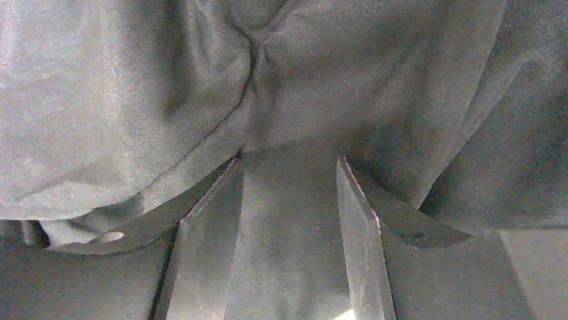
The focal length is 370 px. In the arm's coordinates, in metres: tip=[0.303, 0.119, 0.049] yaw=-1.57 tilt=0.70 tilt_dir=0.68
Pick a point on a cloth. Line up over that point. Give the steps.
Cloth: at (306, 95)
Going straight down, the gripper lands at: (290, 159)
Gap right in the image: about 0.009 m
Gap up in the image: about 0.029 m
Image right, in the arm's axes = (cos(yaw), sin(yaw)) = (cos(-1.57), sin(-1.57)) = (0.001, -1.000)
Image up, in the arm's axes = (-sin(yaw), cos(yaw)) = (1.000, 0.001)
Move = gap right * image right + gap up * image up = 0.009 * (0.001, -1.000) + 0.029 * (1.000, 0.001) = (0.029, -0.009) m
New position = tip + move = (0.303, 0.119) + (0.029, -0.009) = (0.332, 0.110) m
Length of the move = sqrt(0.029^2 + (-0.009)^2) = 0.030 m
Already lined up (within 0.02 m)? 0.030 >= 0.02, so no
